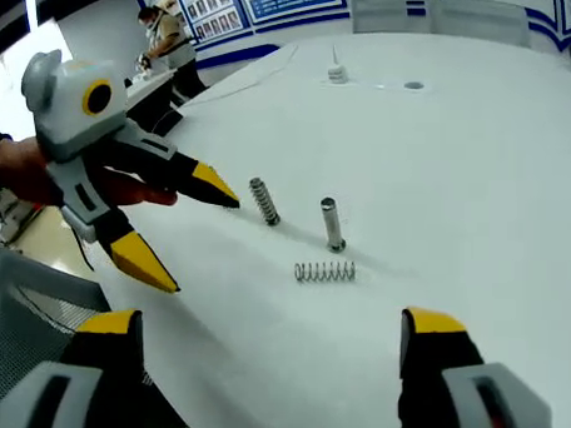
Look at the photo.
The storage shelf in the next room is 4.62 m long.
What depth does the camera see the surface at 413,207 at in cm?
24.6

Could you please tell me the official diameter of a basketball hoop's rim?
18 inches (about 45.7 cm)

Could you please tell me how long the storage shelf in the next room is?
4.62 m

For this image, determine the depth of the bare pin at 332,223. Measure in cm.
21.4

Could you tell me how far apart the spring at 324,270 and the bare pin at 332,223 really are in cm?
4.5

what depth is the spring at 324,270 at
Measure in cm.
22.8

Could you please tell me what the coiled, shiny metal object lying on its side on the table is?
It is a small metal spring.

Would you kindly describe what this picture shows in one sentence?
A hand-held gripper with yellow-tipped fingers is over a white table holding a few small metal parts, with a person in the background.

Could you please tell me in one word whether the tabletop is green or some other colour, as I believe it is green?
White

